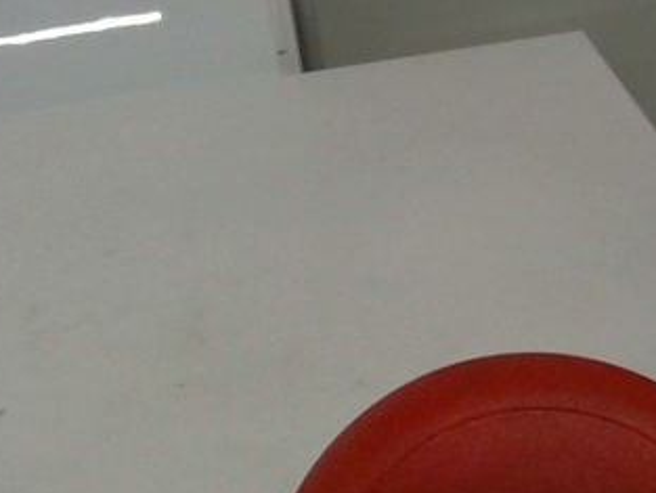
more distant: the spot at (455, 382) or the spot at (294, 84): spot at (294, 84)
the spot at (501, 380) compared to the spot at (403, 305), nearer: spot at (501, 380)
nearer the camera, the spot at (506, 131) or the spot at (432, 349): spot at (432, 349)
